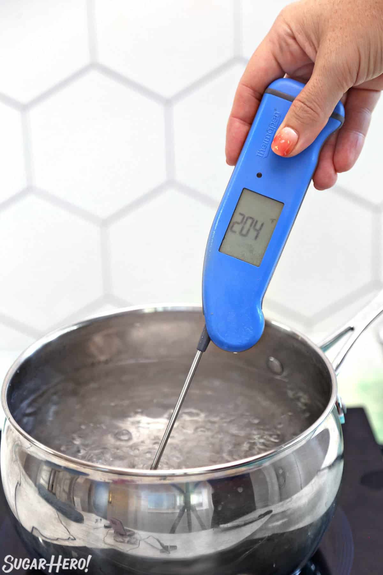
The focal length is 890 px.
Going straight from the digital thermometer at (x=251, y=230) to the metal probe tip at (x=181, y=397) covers 103 mm.
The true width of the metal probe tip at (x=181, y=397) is 3 mm.
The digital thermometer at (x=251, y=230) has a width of 41 mm.
